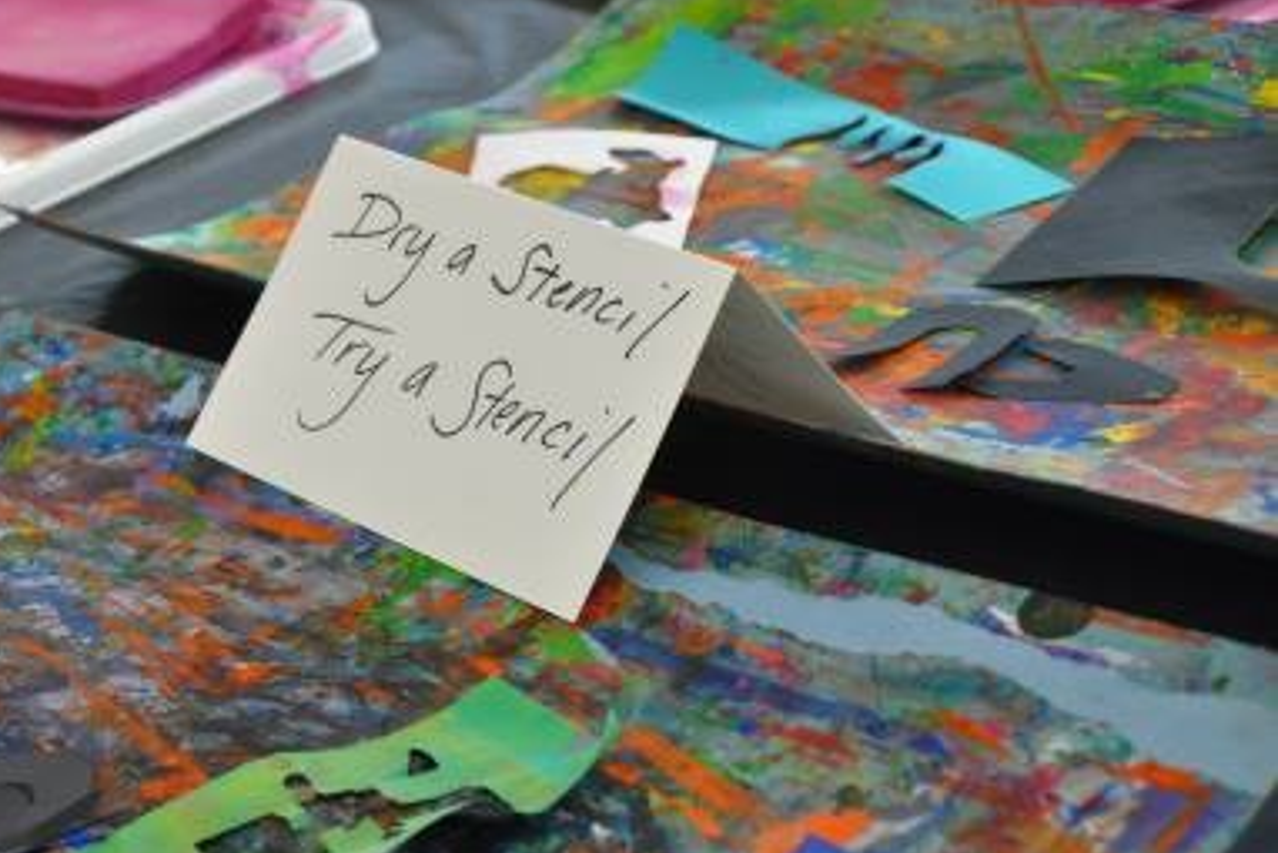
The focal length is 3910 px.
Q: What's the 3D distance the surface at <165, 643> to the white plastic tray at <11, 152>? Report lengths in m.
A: Best guess: 0.47 meters.
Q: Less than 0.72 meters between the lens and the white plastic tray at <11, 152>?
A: no
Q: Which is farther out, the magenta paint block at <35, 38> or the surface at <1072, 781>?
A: The magenta paint block at <35, 38>.
